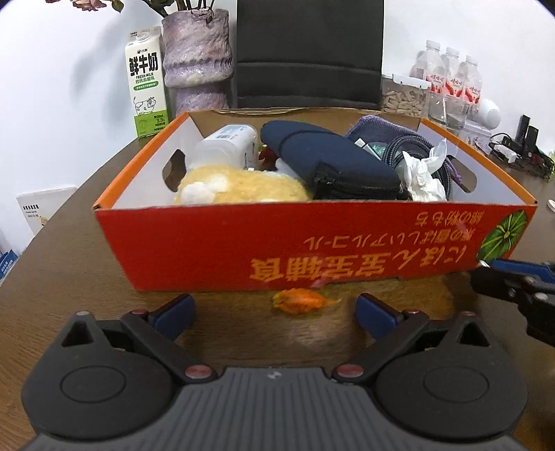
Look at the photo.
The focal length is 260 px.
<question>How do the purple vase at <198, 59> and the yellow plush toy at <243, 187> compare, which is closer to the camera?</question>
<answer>The yellow plush toy.</answer>
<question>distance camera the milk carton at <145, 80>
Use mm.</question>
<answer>395 mm.</answer>
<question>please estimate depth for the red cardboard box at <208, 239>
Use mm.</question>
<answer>132 mm.</answer>
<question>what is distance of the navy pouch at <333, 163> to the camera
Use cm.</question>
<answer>14.5 cm.</answer>
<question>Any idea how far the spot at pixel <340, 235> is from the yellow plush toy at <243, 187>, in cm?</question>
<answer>6.6 cm.</answer>
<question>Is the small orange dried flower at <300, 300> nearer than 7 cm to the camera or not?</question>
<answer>No.</answer>
